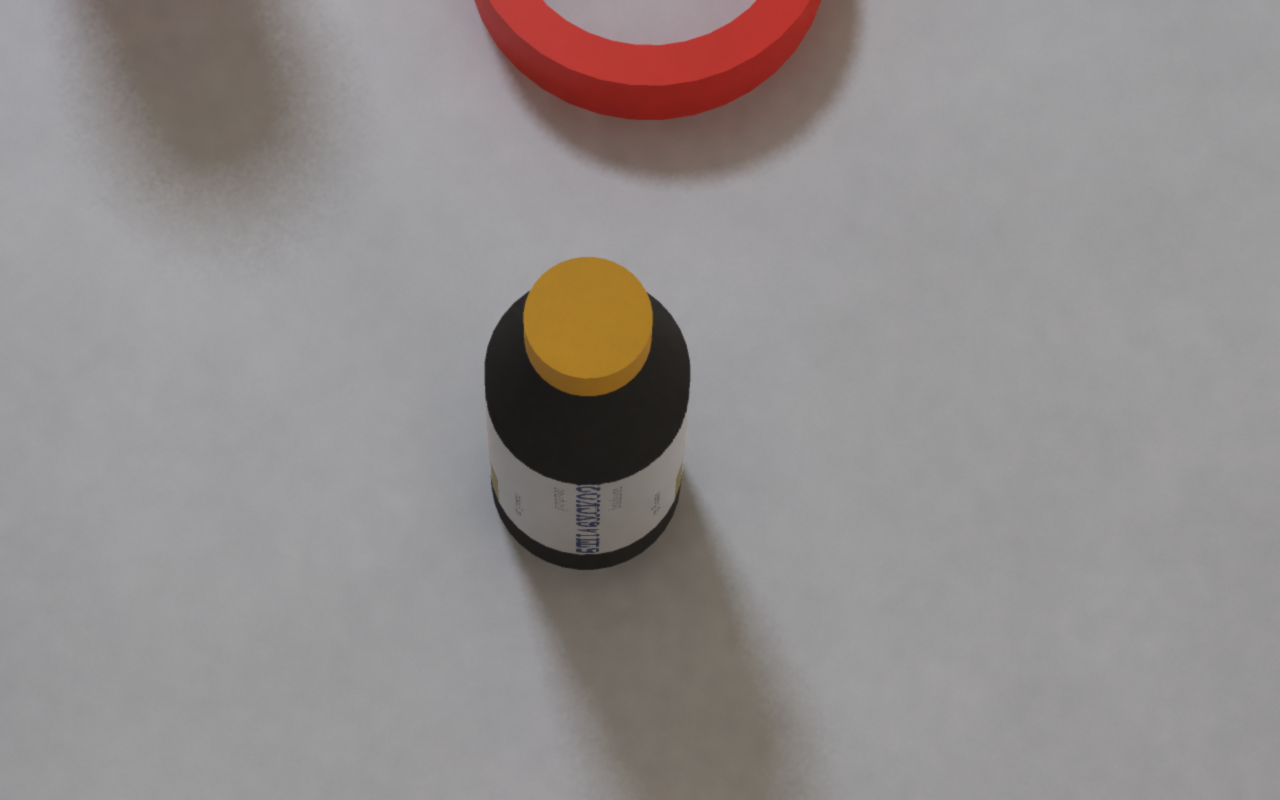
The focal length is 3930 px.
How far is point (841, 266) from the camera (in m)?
1.052
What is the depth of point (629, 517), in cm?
98.7
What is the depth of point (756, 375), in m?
1.042
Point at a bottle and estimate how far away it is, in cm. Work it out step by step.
Position in the image: (586, 415)
Edge pixels: (486, 413), (687, 413)
Span in the image = 687 - 486 = 201 px
Actual span ≈ 4.8 cm
Depth = focal length × actual span / span in the image = 3930 × 4.8 / 201 = 93.9 cm
